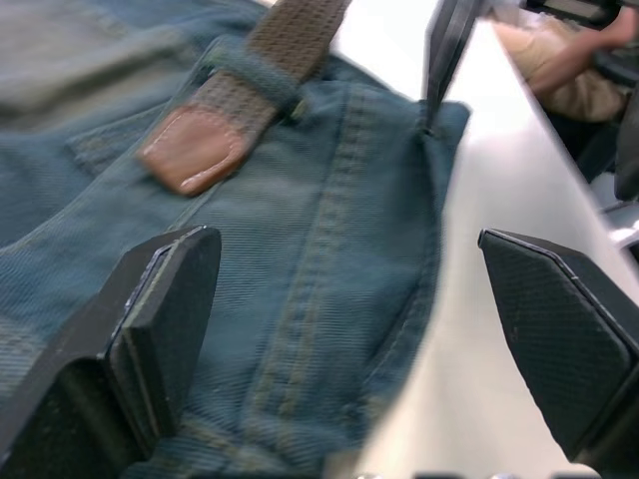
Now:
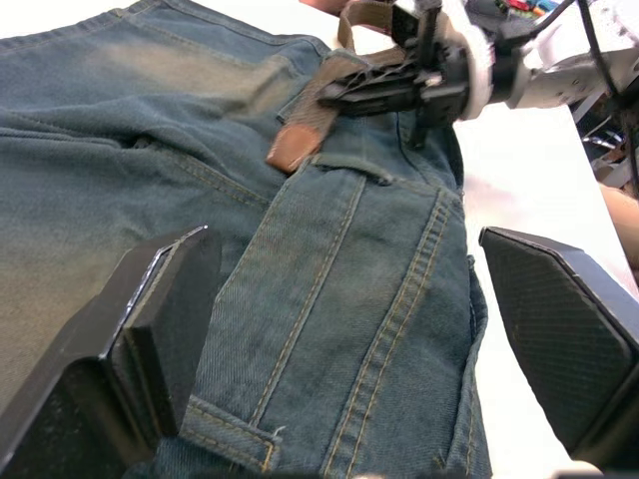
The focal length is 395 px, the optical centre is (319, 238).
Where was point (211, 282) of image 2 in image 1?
on the gripper
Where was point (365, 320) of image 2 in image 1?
[248, 192]
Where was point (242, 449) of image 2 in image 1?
hidden
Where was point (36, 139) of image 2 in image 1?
out of view
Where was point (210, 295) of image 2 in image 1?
on the gripper
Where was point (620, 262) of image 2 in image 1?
[501, 79]
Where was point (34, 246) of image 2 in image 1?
out of view
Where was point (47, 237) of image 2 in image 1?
out of view
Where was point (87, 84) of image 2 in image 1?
out of view
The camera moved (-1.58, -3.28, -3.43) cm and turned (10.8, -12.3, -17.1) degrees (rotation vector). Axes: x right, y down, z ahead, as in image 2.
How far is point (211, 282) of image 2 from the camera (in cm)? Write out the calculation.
Same point in image 1: it moves with the camera, so can't triangulate
Depth ≈ 9.3 cm
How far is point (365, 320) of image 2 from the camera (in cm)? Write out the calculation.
Same point in image 1: (248, 192)
Lens distortion: small
With the camera's turn undone = (248, 192) rotated by (-10.8, 12.3, 17.1) degrees = (338, 260)
Disparity in y = 260 − 320 = -60 px
Pixels from centre = 260 − 238 = 22 px
Depth = (focal length × move down − pixels from centre × move ahead) ÷ disparity = (395 × (-3.28) − 22 × (-3.43)) ÷ (-60) = (-1295.6 − (-75.46)) ÷ (-60) = -1220.14 ÷ (-60) = 20.3 cm
